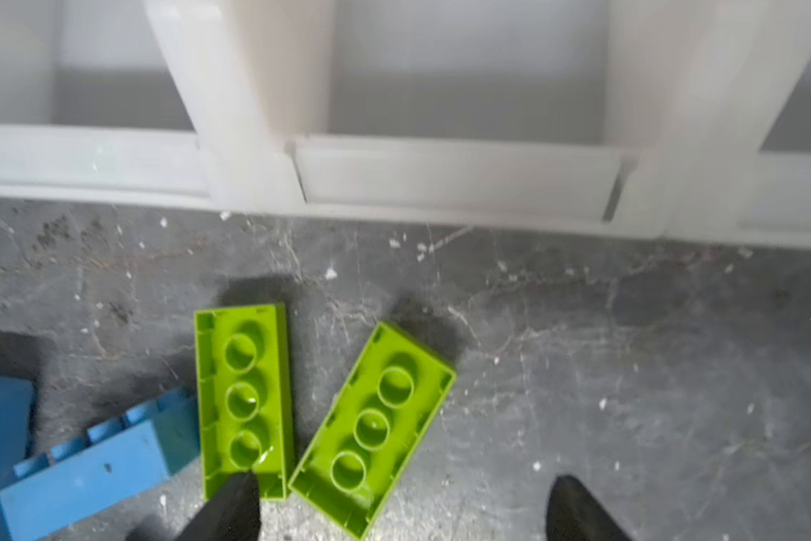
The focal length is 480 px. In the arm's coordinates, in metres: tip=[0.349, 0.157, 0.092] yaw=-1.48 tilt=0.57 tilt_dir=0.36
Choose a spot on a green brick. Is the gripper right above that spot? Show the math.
Green brick: pixel (398, 385)
Spot straight below the gripper: (436, 399)
Offset right in the picture: about -0.014 m
Offset up in the picture: about 0.003 m
Picture right, in the arm's axes = (cos(yaw), sin(yaw)) = (cos(-1.48), sin(-1.48)) = (0.091, -0.996)
Picture up, in the arm's axes = (-sin(yaw), cos(yaw)) = (0.996, 0.091)
Move = offset right * picture right + offset up * picture up = -0.014 * (0.091, -0.996) + 0.003 * (0.996, 0.091) = (0.002, 0.014) m
Goal = tip + move = (0.349, 0.157) + (0.002, 0.014) = (0.351, 0.171) m
Length of the move = sqrt(0.002^2 + 0.014^2) = 0.014 m
Lined up (within 0.02 m)? 0.014 < 0.02, so yes
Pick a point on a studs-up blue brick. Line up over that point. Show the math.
Studs-up blue brick: pixel (109, 465)
Spot straight below the gripper: (436, 399)
Offset right in the picture: about -0.108 m
Offset up in the picture: about -0.019 m
Picture right, in the arm's axes = (cos(yaw), sin(yaw)) = (cos(-1.48), sin(-1.48)) = (0.091, -0.996)
Picture up, in the arm's axes = (-sin(yaw), cos(yaw)) = (0.996, 0.091)
Move = offset right * picture right + offset up * picture up = -0.108 * (0.091, -0.996) + (-0.019) * (0.996, 0.091) = (-0.029, 0.106) m
Goal = tip + move = (0.349, 0.157) + (-0.029, 0.106) = (0.320, 0.263) m
Length of the move = sqrt((-0.029)^2 + 0.106^2) = 0.110 m
Lined up to begin with (within 0.02 m)? 0.110 >= 0.02, so no
